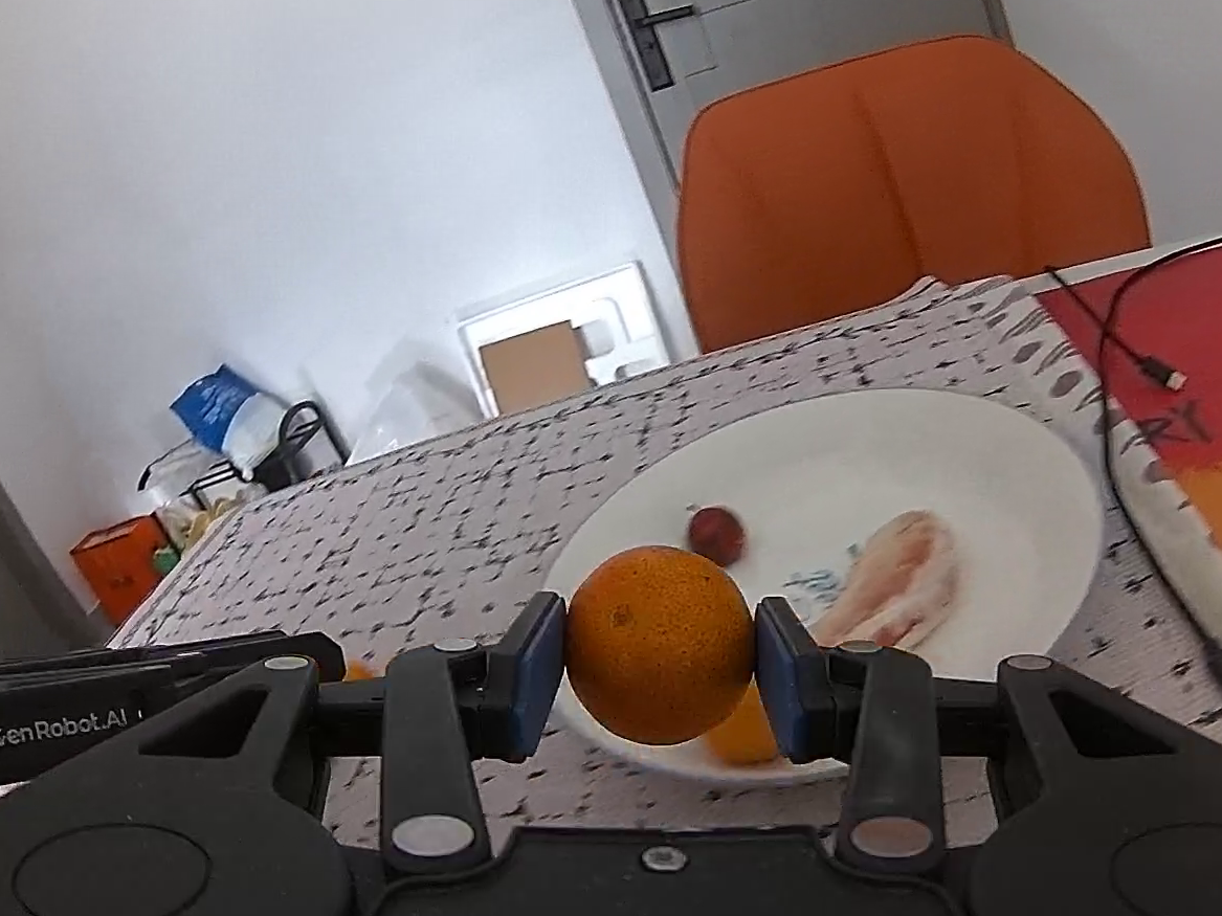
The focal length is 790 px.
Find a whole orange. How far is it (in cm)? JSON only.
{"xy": [656, 628], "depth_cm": 12.1}
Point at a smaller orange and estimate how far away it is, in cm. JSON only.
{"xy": [743, 741], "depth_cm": 21.0}
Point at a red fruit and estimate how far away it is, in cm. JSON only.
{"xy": [714, 529], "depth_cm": 31.7}
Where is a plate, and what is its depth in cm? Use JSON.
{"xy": [813, 472], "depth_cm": 33.7}
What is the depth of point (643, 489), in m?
0.342
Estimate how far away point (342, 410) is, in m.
1.974
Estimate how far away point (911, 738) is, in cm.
7.3
